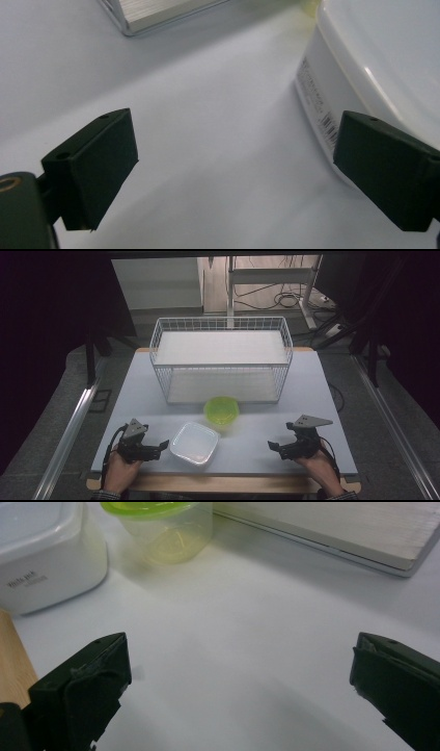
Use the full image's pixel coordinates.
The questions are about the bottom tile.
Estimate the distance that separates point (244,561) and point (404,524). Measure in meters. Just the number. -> 0.134
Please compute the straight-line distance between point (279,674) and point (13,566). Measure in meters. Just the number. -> 0.212
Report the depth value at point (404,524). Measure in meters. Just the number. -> 0.185
